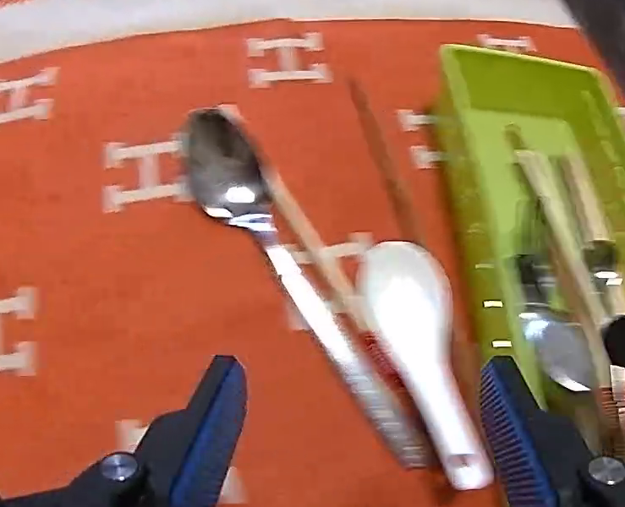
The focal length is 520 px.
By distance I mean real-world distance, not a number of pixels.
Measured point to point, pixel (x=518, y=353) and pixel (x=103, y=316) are 19 cm apart.
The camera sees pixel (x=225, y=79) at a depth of 30 cm.
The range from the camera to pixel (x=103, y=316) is 23 cm.
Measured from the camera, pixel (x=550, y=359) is 23 cm away.
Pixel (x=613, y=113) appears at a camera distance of 28 cm.
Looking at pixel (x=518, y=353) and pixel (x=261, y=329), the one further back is pixel (x=261, y=329).
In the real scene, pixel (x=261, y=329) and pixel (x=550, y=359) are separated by 14 cm, point to point.
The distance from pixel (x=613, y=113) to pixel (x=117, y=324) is 31 cm.
